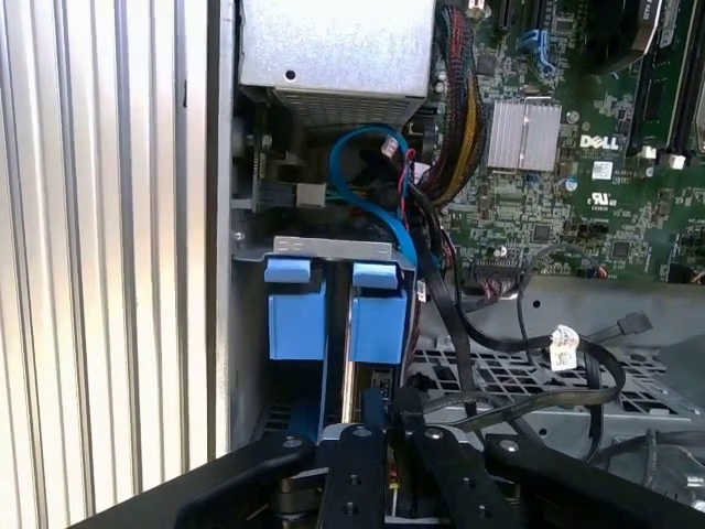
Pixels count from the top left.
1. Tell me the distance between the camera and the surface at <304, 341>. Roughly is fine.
17 cm
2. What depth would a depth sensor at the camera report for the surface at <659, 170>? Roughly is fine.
29 cm
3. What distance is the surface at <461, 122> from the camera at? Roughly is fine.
21 cm
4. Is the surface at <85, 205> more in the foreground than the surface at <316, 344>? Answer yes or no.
no
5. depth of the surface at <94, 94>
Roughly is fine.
30 cm
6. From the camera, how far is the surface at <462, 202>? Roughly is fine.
29 cm
